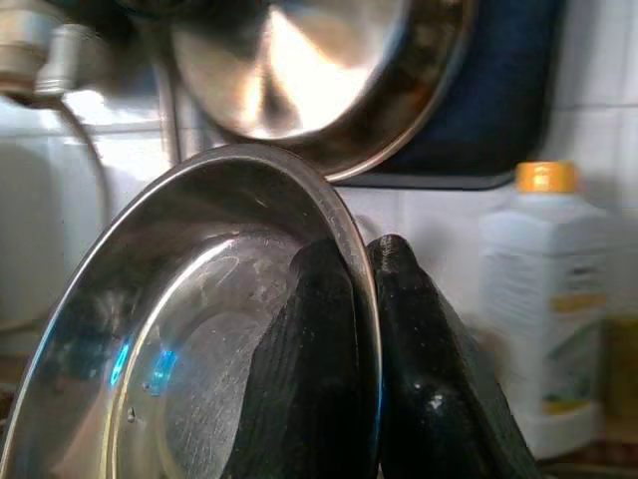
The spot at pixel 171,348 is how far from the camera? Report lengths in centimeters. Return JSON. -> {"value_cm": 16.8}
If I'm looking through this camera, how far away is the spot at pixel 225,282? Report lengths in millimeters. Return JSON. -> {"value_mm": 162}
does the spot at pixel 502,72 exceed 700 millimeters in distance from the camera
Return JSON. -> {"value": false}
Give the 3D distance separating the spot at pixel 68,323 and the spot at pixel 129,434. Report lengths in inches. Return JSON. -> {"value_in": 2.0}
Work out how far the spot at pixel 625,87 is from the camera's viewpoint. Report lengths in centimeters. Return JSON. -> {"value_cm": 29.9}
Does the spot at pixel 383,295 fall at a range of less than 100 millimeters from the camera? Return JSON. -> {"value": true}
